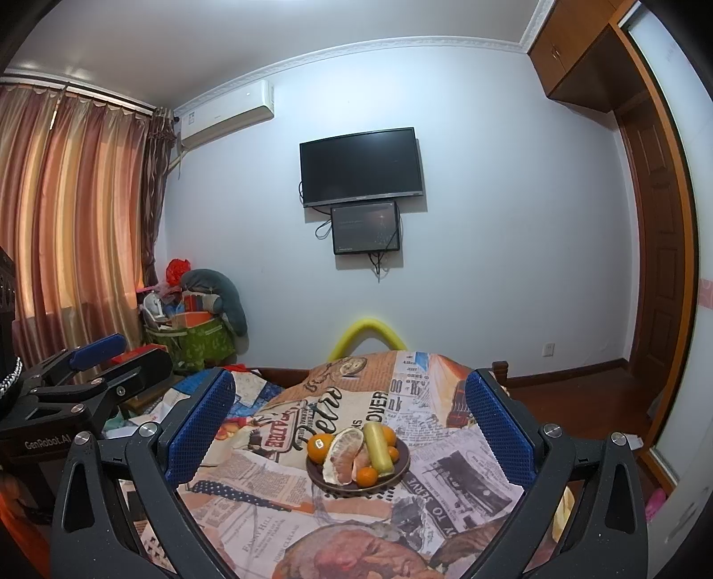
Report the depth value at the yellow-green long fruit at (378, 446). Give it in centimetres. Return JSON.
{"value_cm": 43.5}
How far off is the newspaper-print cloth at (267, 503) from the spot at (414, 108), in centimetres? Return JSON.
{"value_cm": 198.2}
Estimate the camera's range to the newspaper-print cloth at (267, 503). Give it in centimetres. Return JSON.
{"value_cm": 34.6}
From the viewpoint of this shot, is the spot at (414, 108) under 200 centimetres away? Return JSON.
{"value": true}
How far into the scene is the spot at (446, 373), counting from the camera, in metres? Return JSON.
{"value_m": 0.804}
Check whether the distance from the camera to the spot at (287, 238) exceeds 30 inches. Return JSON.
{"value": true}
